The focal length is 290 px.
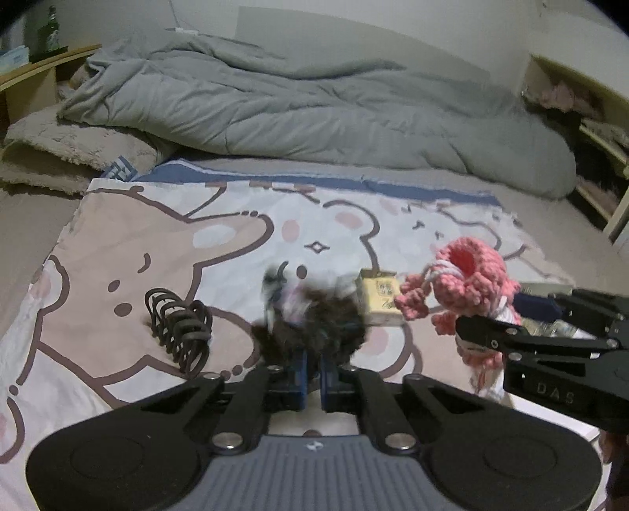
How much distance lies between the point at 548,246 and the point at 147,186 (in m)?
0.95

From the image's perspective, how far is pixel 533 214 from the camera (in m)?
0.71

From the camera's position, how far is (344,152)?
664 mm

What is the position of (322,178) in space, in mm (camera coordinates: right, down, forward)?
(16, -224, 574)

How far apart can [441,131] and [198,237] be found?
730 mm

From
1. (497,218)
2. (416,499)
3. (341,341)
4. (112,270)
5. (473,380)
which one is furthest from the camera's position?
(497,218)

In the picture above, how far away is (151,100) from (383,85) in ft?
2.46

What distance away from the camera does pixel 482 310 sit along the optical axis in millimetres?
157

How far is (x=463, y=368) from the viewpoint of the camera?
1.059 ft

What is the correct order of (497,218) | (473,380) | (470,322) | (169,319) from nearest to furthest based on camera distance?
(470,322) < (169,319) < (473,380) < (497,218)

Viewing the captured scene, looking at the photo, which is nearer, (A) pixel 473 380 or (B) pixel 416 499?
(B) pixel 416 499

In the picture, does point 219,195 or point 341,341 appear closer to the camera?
point 341,341

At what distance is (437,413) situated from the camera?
0.227 feet

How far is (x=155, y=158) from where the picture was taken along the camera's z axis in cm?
54.4

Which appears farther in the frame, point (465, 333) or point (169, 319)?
point (169, 319)

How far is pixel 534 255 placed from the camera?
518 mm

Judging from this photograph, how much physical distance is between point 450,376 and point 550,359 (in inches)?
9.18

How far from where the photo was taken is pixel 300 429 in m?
0.25

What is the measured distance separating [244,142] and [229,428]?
651mm

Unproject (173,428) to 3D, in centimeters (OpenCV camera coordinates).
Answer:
(-3.5, 3.5, 6.1)

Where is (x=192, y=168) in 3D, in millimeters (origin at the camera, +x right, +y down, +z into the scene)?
(-235, -228, 498)

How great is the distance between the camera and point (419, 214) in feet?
1.78

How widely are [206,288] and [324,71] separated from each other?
2.815ft
